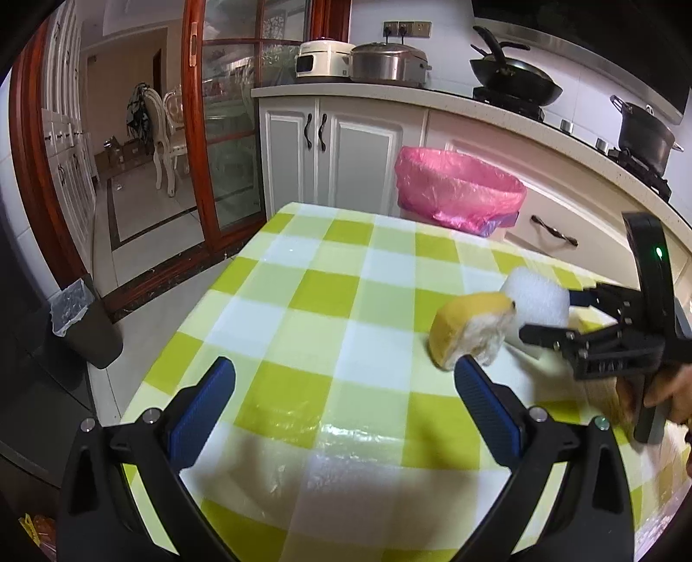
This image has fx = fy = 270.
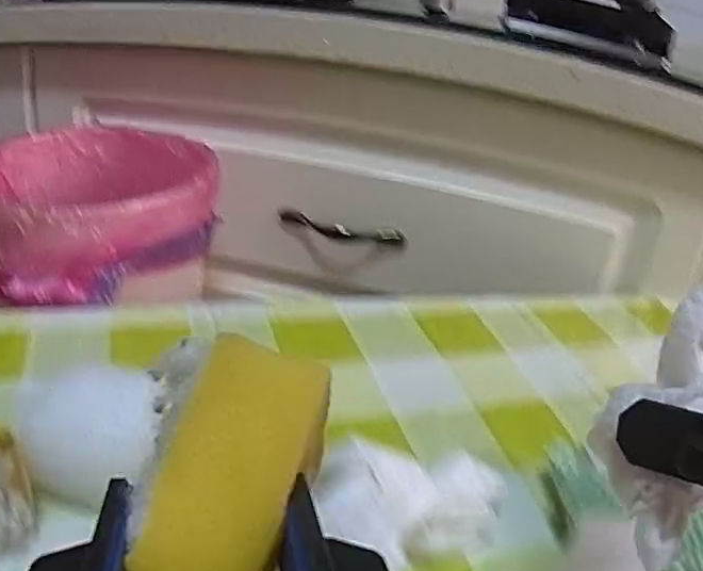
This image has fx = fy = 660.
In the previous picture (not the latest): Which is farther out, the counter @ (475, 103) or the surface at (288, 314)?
counter @ (475, 103)
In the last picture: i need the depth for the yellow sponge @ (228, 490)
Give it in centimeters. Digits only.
11.6
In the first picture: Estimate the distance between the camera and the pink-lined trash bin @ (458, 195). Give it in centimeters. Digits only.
35.1
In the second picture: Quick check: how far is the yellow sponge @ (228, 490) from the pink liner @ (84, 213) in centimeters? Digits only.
37.9
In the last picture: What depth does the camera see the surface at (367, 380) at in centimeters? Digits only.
42.8
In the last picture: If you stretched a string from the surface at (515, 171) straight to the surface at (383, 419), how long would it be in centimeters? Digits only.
31.4
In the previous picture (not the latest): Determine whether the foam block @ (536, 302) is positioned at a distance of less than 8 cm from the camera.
No
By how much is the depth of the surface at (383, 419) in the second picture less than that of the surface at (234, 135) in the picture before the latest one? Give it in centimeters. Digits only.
68.8
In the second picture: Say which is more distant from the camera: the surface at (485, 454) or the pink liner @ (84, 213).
pink liner @ (84, 213)
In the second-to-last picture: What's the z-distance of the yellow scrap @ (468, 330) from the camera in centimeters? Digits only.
16.6
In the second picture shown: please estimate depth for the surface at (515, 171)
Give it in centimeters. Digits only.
60.6
